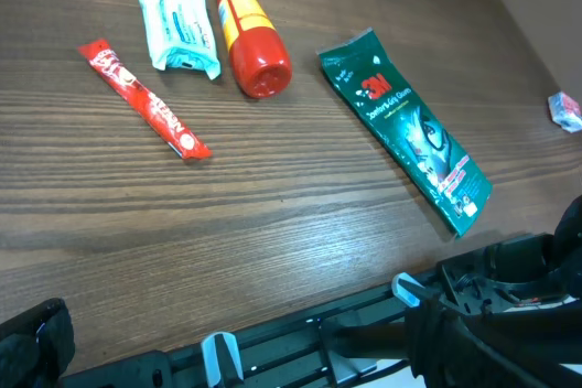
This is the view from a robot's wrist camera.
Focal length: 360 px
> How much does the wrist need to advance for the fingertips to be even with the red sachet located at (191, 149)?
0.242 m.
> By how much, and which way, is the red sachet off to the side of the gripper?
0.049 m to the left.
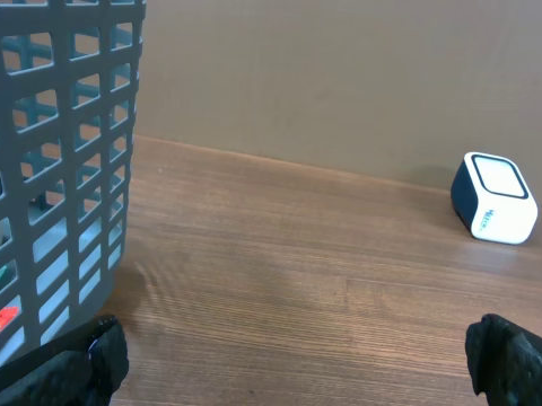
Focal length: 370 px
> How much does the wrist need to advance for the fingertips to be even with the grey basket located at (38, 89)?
0.082 m.
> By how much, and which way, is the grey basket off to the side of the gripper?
0.107 m to the left.
